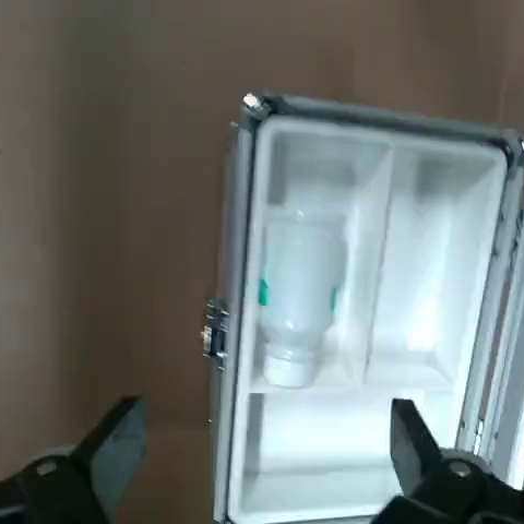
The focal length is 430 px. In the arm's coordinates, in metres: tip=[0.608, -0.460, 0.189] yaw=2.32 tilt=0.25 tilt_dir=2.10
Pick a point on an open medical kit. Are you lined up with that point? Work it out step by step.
Open medical kit: pixel (361, 317)
Going straight down, the gripper lands at: (247, 341)
Error right in the image ~ 0.071 m
Error up in the image ~ 0.002 m
Image right, in the arm's axes = (cos(yaw), sin(yaw)) = (cos(2.32), sin(2.32)) = (-0.681, 0.732)
Image up, in the arm's axes = (-sin(yaw), cos(yaw)) = (-0.732, -0.681)
Move = error right * image right + error up * image up = 0.071 * (-0.681, 0.732) + 0.002 * (-0.732, -0.681) = (-0.050, 0.051) m
Target = tip + move = (0.608, -0.460) + (-0.050, 0.051) = (0.558, -0.409) m
Length of the move = sqrt((-0.050)**2 + 0.051**2) = 0.071 m
Lined up (within 0.02 m)? 0.071 >= 0.02, so no
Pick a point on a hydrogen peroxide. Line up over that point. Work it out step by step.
Hydrogen peroxide: pixel (304, 296)
Going straight down, the gripper lands at: (247, 341)
Error right in the image ~ 0.030 m
Error up in the image ~ 0.024 m
Image right, in the arm's axes = (cos(yaw), sin(yaw)) = (cos(2.32), sin(2.32)) = (-0.681, 0.732)
Image up, in the arm's axes = (-sin(yaw), cos(yaw)) = (-0.732, -0.681)
Move = error right * image right + error up * image up = 0.030 * (-0.681, 0.732) + 0.024 * (-0.732, -0.681) = (-0.038, 0.006) m
Target = tip + move = (0.608, -0.460) + (-0.038, 0.006) = (0.570, -0.454) m
Length of the move = sqrt((-0.038)**2 + 0.006**2) = 0.038 m
Lined up already (within 0.02 m)? 0.038 >= 0.02, so no
